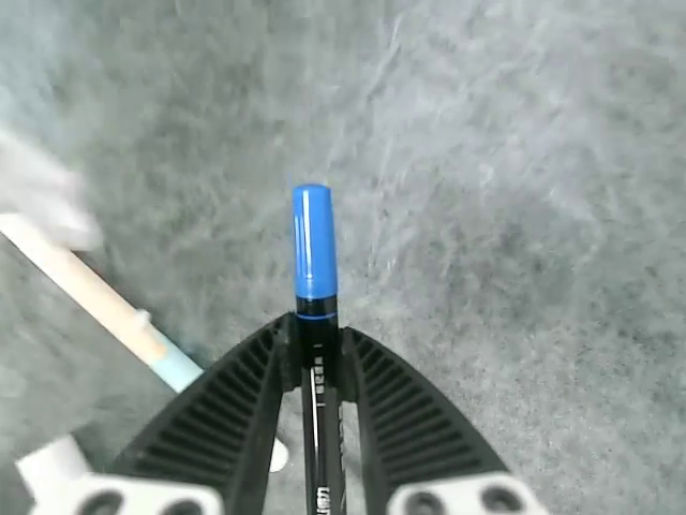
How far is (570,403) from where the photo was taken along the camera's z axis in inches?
7.36

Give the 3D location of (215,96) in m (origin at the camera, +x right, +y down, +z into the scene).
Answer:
(-0.054, -0.063, 0.189)

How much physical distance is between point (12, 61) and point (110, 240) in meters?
0.082

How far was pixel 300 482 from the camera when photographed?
191 mm

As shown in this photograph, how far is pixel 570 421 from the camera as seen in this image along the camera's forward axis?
7.37 inches

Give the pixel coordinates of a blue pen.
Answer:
(312, 241)

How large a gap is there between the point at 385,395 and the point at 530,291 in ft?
0.340

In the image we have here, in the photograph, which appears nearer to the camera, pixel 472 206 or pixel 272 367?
pixel 272 367

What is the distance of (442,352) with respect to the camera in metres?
0.188

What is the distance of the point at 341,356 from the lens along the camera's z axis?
12.4 cm

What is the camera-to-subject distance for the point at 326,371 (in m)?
0.127

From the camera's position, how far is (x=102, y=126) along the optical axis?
7.47 inches

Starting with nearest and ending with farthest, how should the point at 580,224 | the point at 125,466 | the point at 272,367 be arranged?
the point at 125,466, the point at 272,367, the point at 580,224

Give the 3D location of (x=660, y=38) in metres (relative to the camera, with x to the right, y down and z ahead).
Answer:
(0.118, -0.084, 0.185)

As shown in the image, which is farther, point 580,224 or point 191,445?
point 580,224

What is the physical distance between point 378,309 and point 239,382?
91 mm

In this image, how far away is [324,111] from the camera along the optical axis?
7.38 inches

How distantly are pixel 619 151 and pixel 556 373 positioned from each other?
0.088 meters
